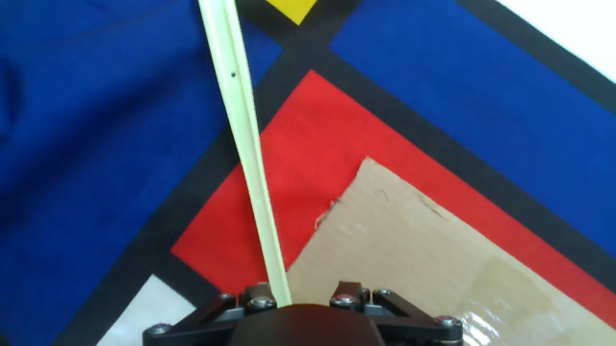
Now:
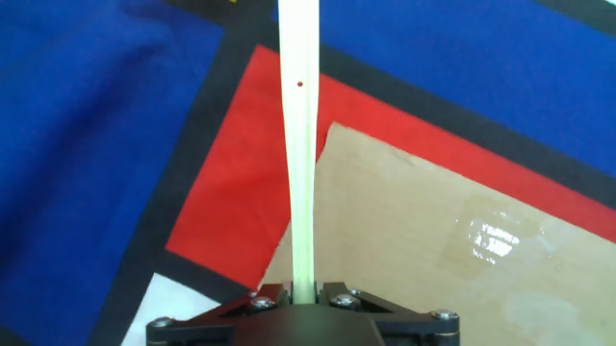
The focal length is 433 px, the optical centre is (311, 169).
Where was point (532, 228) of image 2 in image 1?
[545, 303]
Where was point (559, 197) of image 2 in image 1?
[574, 276]
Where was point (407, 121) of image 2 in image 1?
[439, 171]
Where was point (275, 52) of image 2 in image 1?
[326, 79]
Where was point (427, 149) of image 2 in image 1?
[454, 203]
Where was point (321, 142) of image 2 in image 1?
[352, 174]
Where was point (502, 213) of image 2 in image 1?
[518, 283]
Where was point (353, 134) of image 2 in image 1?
[385, 173]
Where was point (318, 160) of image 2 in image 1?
[345, 191]
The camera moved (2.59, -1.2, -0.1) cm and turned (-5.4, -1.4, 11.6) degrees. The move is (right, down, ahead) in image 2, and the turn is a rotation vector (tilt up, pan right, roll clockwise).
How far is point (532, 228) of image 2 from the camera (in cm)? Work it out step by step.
In image 1: (545, 303)
Lens distortion: small
Without the rotation = (545, 303) rotated by (5.4, 1.4, -11.6) degrees = (572, 211)
Parallax in x = 572 - 532 = 40 px
Pixels from centre = 572 - 311 = 261 px
Depth = (focal length × move right - pixels from centre × move ahead) / parallax = (433 × 2.59 - 261 × (-0.1)) / 40 = (1121.47 - (-26.1)) / 40 = 1147.57 / 40 = 28.7 cm
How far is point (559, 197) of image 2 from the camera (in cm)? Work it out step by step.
In image 1: (574, 276)
Lens distortion: small
Without the rotation = (574, 276) rotated by (5.4, 1.4, -11.6) degrees = (597, 179)
Parallax in x = 597 - 559 = 38 px
Pixels from centre = 597 - 311 = 286 px
Depth = (focal length × move right - pixels from centre × move ahead) / parallax = (433 × 2.59 - 286 × (-0.1)) / 38 = (1121.47 - (-28.6)) / 38 = 1150.07 / 38 = 30.3 cm
